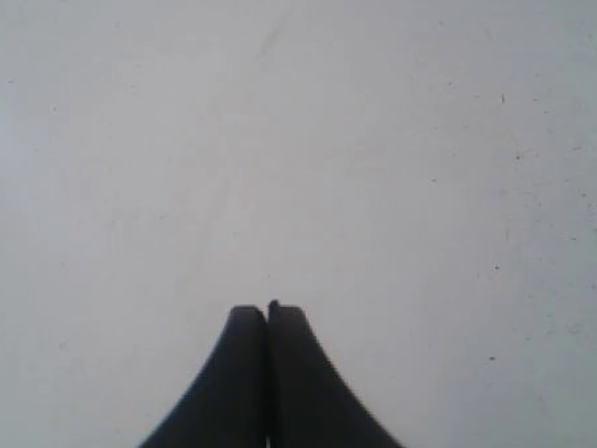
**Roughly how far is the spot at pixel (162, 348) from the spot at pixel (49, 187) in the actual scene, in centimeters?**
Around 14.2 centimeters, point to point.

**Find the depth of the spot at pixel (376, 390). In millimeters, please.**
The camera is 244 millimeters from the spot at pixel (376, 390).

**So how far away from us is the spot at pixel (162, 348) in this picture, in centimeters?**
Around 27.3 centimeters.

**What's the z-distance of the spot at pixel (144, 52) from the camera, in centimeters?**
I'd say 44.5 centimeters.

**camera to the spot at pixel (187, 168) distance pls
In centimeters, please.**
Its depth is about 35.0 centimeters.

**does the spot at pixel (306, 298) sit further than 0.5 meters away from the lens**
no

